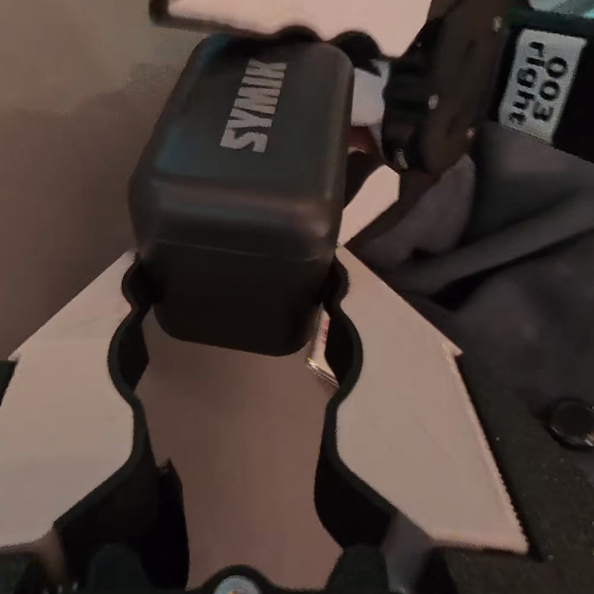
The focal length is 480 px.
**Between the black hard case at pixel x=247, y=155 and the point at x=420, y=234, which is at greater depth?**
the point at x=420, y=234

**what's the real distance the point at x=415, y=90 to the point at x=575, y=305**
19.0 cm

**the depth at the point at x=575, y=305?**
31.3 cm

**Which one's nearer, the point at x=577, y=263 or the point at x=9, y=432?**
the point at x=9, y=432

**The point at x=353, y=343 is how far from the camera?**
10.0 cm

